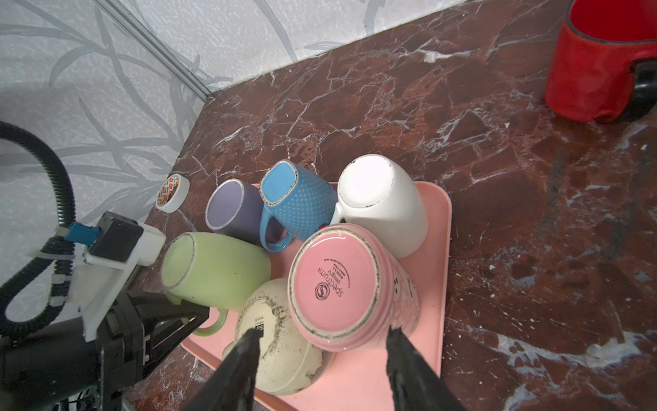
<question>Describe the handle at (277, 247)'s position with the gripper's fingertips as the reference point: three values x, y, z in millimetres, camera axes x right, y forward, z up.</question>
<answer>(-60, 235, -3)</answer>
